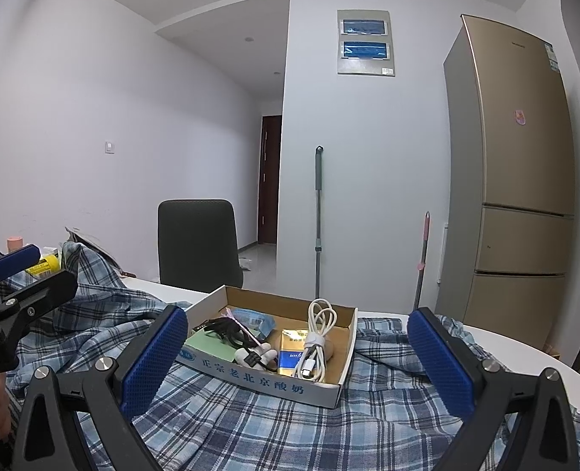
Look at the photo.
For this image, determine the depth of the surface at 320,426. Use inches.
8.3 in
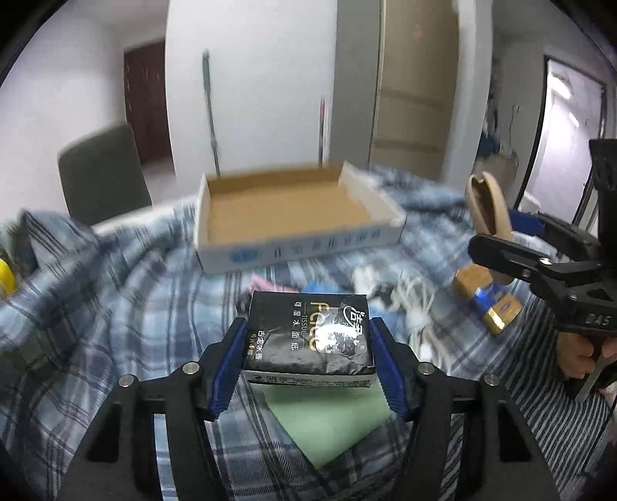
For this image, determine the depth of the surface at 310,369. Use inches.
3.8 in
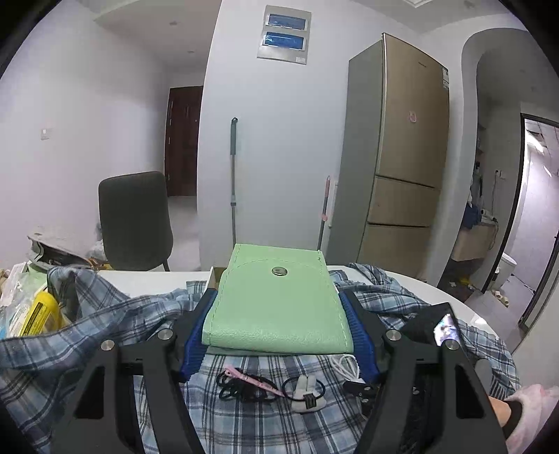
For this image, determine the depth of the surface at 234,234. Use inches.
58.5 in
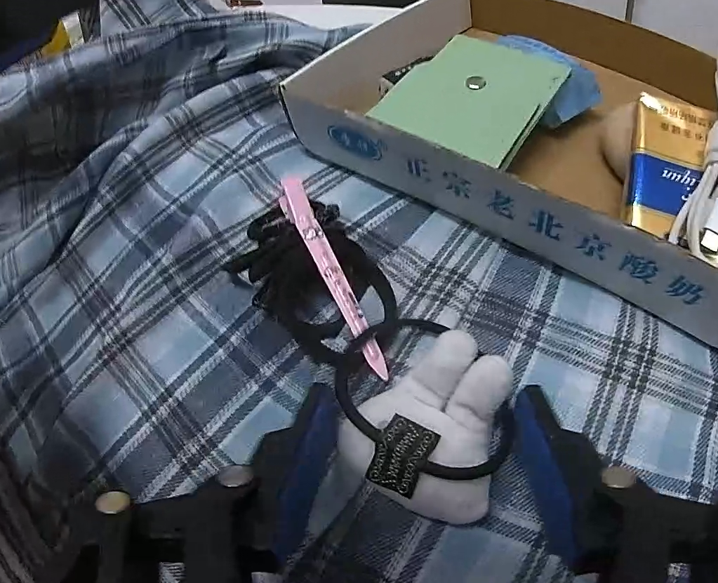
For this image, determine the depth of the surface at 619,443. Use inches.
4.5 in
